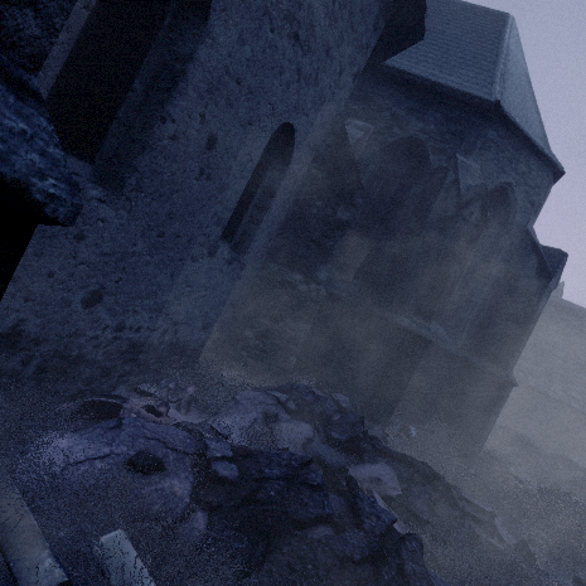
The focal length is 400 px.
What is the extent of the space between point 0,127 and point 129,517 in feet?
8.30

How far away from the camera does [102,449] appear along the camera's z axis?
3132 mm

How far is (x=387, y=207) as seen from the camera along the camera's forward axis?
30.7 ft

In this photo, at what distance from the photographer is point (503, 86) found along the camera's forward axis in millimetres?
9226

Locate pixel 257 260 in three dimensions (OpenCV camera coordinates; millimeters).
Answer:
(-581, -562, 6755)

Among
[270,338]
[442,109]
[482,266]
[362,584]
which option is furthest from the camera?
[482,266]

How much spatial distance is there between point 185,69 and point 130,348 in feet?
9.74

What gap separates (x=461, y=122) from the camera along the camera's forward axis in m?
8.91

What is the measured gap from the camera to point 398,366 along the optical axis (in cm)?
743

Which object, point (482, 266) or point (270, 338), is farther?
point (482, 266)

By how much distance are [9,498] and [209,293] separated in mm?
3665

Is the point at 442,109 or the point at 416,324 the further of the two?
the point at 442,109

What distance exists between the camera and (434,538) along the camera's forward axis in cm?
434

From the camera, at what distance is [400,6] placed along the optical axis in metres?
6.82

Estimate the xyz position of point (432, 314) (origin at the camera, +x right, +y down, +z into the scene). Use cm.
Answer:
(265, 39, 756)

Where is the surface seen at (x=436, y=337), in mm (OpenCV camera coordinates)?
(3332, 1001, 9290)

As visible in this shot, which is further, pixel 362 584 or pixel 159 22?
pixel 159 22

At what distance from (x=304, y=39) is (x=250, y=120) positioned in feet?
4.32

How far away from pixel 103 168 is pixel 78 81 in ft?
2.35

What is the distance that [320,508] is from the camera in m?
3.15

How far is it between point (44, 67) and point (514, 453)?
1612 centimetres

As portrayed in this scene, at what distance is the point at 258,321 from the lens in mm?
7032

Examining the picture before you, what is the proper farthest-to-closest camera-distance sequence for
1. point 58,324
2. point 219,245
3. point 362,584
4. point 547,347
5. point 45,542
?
point 547,347 → point 219,245 → point 58,324 → point 362,584 → point 45,542
